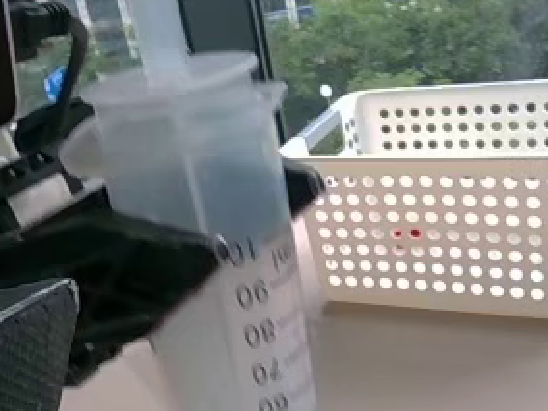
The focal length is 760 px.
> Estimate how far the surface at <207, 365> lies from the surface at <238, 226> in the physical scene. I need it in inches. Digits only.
1.6
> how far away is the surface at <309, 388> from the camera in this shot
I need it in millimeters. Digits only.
228
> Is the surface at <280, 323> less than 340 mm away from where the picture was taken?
yes
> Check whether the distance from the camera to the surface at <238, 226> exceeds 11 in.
no
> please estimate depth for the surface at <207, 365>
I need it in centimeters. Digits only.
20.7
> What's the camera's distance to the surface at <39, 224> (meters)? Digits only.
0.204
